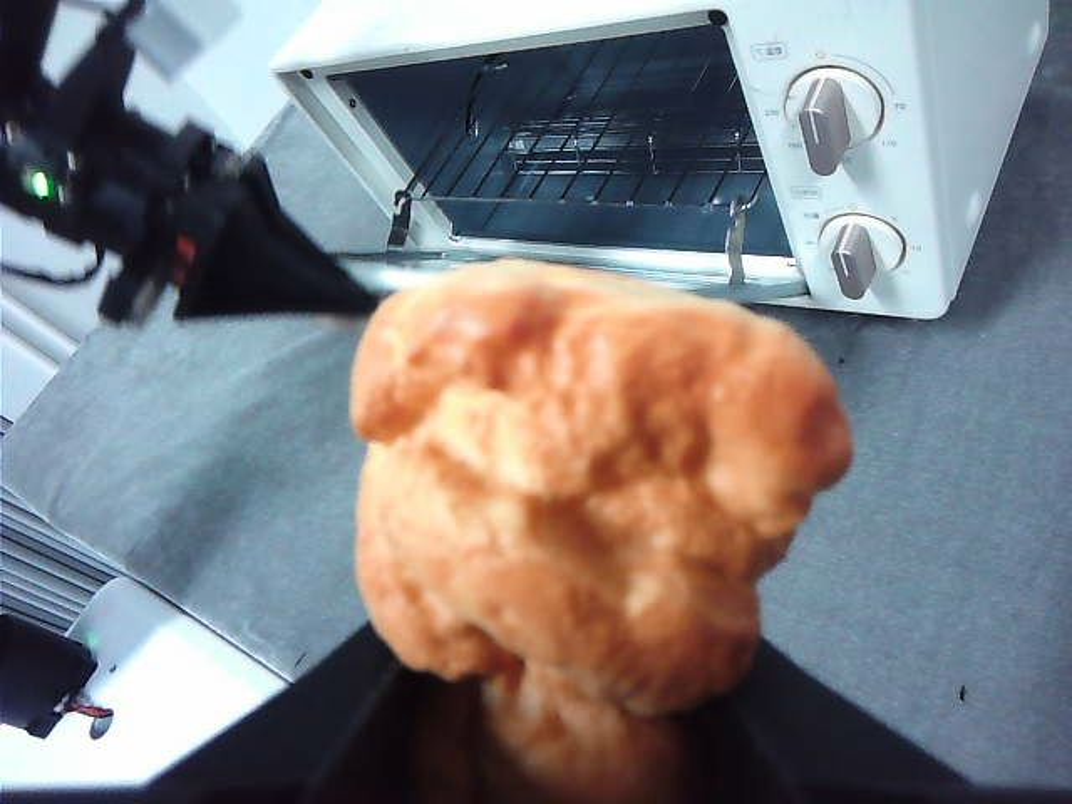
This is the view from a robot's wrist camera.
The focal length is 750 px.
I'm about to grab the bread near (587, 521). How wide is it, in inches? ~1.8in
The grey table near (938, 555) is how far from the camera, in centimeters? ~32.9cm
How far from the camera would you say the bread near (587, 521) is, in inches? ~2.8in
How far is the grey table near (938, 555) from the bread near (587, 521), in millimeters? ~310mm
